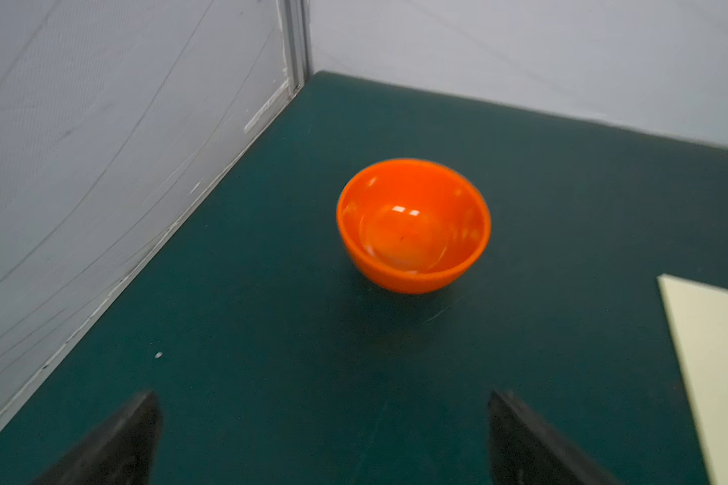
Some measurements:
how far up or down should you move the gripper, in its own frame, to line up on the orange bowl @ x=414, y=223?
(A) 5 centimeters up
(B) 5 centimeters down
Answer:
B
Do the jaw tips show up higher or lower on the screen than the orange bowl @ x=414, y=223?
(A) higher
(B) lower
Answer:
B
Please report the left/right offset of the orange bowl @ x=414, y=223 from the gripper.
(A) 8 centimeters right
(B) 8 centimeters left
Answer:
A
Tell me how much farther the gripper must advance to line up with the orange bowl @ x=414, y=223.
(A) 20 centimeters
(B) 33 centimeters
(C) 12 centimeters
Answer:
A
